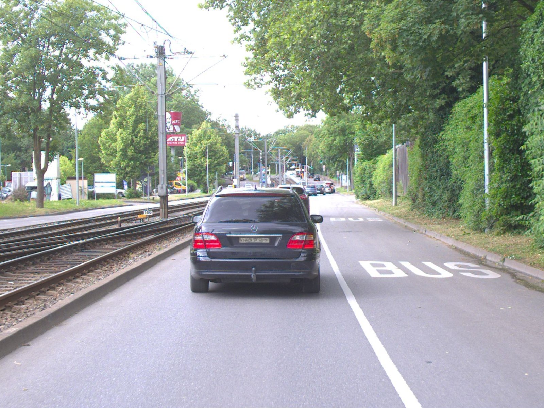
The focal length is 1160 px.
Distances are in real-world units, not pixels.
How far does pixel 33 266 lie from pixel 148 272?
2955 millimetres

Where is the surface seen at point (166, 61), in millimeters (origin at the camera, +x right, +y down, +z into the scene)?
(-4668, -6244, 51416)

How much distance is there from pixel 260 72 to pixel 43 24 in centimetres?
3055

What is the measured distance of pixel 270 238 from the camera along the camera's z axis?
14676mm

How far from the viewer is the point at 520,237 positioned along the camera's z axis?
2814 cm

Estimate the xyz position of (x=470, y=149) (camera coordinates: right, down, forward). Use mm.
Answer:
(5723, -1549, 33590)

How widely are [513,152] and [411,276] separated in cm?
1031

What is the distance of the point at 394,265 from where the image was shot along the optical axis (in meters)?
22.0

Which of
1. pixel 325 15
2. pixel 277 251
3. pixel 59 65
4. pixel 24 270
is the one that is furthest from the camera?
pixel 59 65

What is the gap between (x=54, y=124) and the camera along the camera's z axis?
72.6 meters

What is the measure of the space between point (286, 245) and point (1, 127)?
60.5 metres

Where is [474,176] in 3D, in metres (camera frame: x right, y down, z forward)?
(5.77, -0.79, 33.20)

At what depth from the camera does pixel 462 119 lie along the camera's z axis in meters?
35.1

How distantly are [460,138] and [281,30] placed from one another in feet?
27.0

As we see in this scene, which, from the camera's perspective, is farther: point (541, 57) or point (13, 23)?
point (13, 23)

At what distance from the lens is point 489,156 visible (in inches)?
1219

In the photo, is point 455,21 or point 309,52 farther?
point 309,52

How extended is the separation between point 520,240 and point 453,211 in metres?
15.1

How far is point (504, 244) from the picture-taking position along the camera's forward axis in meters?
25.8

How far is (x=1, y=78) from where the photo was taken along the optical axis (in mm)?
73175

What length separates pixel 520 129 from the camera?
28533 mm

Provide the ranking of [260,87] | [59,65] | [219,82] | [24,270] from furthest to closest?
1. [59,65]
2. [219,82]
3. [260,87]
4. [24,270]

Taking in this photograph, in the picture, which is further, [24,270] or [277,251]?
[24,270]
